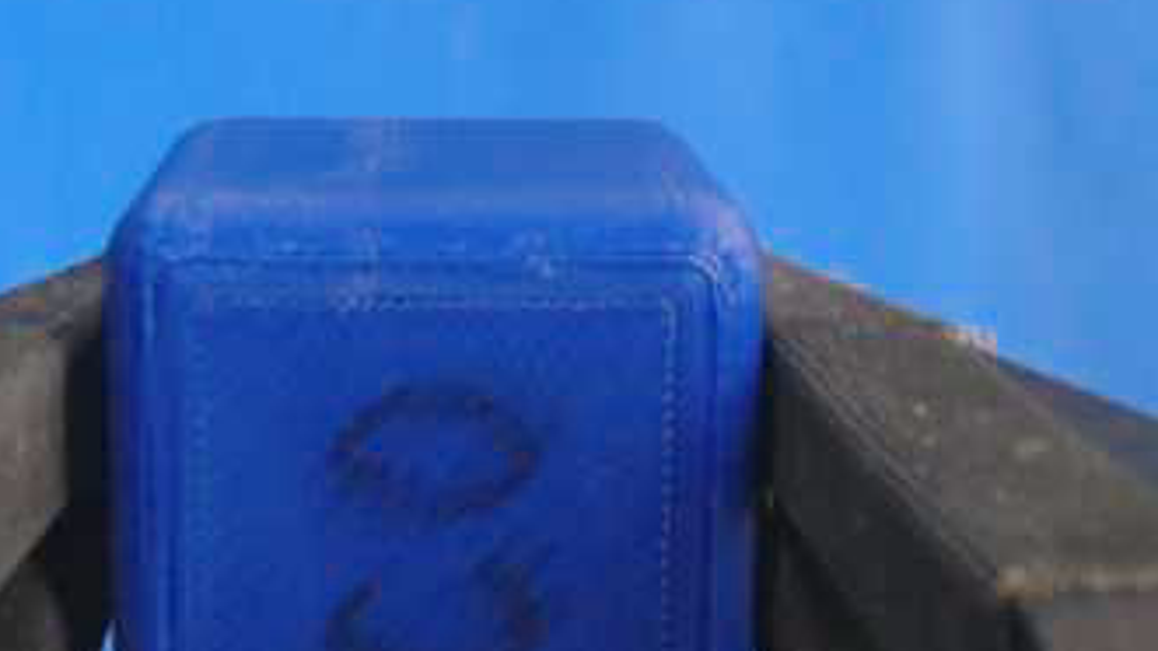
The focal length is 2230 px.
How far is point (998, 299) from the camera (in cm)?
39.1
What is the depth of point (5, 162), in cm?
38.3
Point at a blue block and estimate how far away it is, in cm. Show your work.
Position in the image: (439, 477)
Endpoints: (110, 481), (753, 481)
Span in pixels = 753 - 110 = 643 px
Real span ≈ 3.8 cm
Distance from the camera = focal length × real span / span in pixels = 2230 × 3.8 / 643 = 13.2 cm
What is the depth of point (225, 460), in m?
0.13
